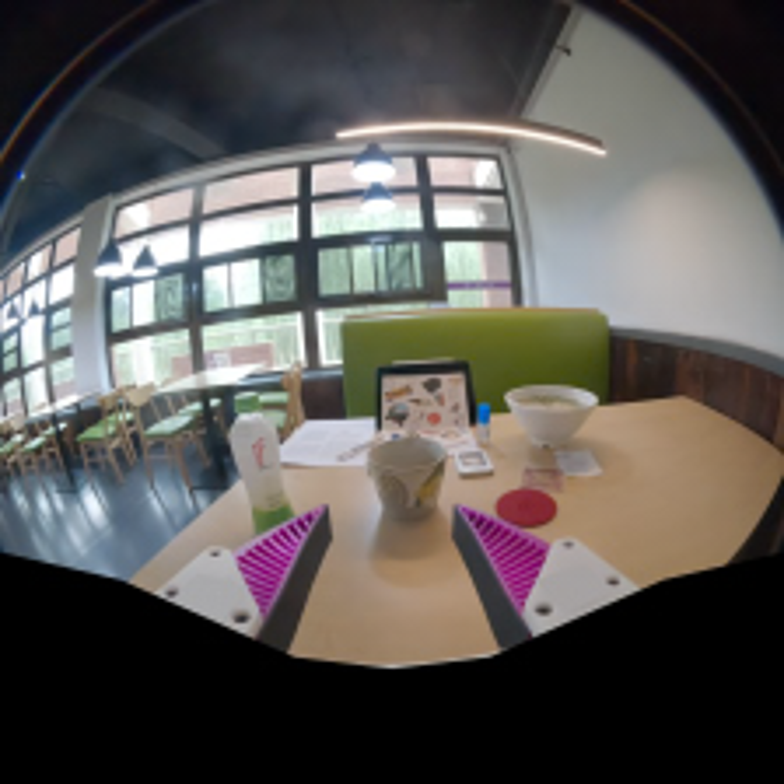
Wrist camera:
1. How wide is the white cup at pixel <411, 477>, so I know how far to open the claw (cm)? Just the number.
8.9
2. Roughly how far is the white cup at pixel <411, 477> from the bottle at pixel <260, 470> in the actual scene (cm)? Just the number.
17.9
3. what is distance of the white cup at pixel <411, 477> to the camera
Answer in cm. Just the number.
36.0
